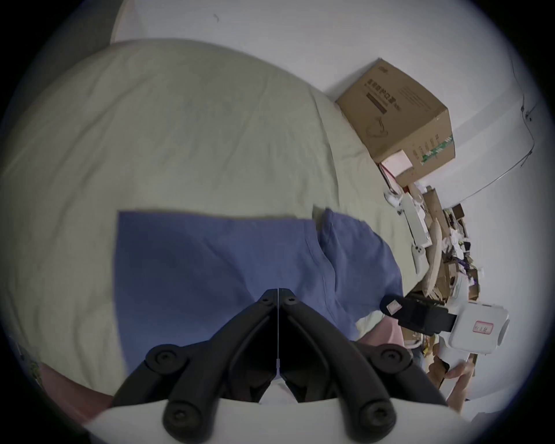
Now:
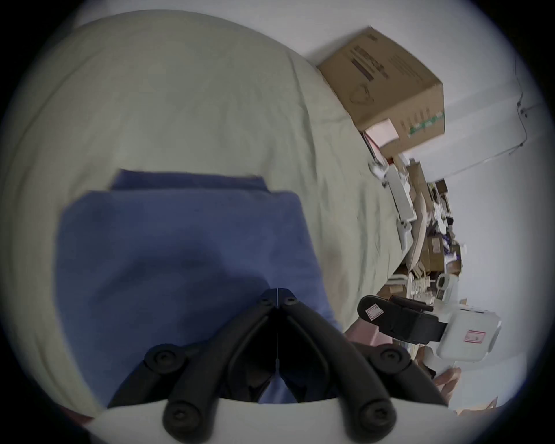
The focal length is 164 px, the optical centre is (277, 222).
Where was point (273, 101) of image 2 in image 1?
[303, 140]
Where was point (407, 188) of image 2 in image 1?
[421, 214]
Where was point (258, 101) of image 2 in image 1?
[292, 141]
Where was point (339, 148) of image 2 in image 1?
[358, 181]
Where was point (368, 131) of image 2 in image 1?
[384, 162]
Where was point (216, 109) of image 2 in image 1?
[261, 147]
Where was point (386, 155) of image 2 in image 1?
[401, 184]
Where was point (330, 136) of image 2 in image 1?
[350, 170]
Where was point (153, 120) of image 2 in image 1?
[214, 151]
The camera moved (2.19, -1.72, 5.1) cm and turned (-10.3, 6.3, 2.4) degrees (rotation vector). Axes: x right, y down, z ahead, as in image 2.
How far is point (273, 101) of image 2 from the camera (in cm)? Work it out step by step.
Same point in image 1: (303, 140)
Lens distortion: too large to triangulate
Estimated depth ≈ 25.3 cm
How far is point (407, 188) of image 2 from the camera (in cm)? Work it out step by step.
Same point in image 1: (421, 214)
Lens distortion: too large to triangulate
Estimated depth ≈ 66.5 cm
